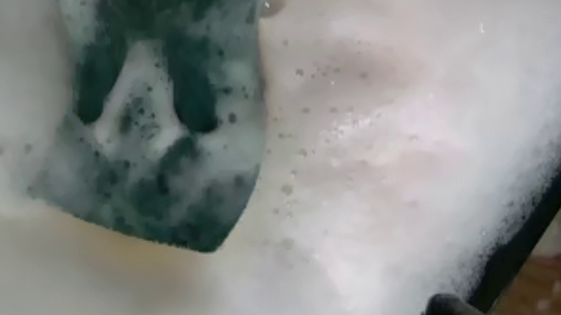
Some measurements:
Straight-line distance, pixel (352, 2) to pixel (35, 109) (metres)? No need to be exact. Just about 0.10 metres.
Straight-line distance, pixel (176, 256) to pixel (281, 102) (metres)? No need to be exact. Just about 0.06 metres.
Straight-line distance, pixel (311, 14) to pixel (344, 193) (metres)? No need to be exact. Just about 0.06 metres.
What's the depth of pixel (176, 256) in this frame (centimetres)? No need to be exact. It's roughly 21 centimetres from the lens.
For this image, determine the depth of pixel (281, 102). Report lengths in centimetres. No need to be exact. About 19 centimetres.
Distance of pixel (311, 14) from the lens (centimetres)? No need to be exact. Maybe 18 centimetres.
